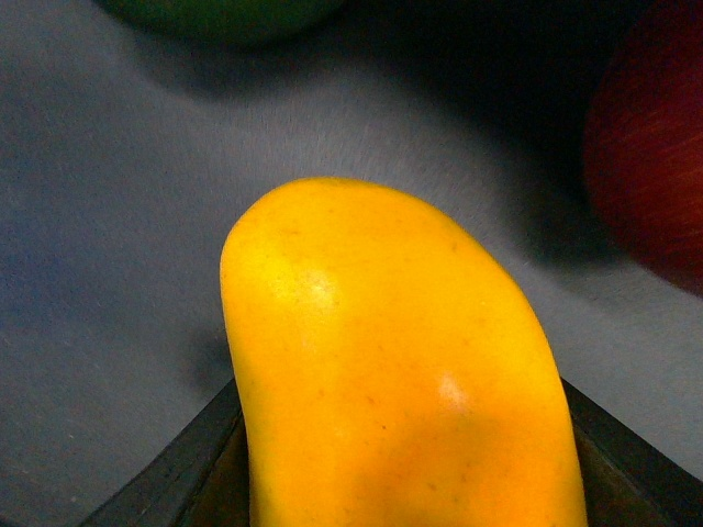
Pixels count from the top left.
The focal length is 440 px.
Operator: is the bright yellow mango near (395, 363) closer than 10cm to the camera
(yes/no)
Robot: yes
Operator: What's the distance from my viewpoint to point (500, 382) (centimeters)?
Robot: 6.9cm
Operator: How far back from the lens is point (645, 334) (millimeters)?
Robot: 131mm
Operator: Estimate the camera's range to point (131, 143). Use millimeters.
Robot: 136mm
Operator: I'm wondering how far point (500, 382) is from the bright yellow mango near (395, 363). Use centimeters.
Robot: 1.7cm
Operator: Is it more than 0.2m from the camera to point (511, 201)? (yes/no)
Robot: no
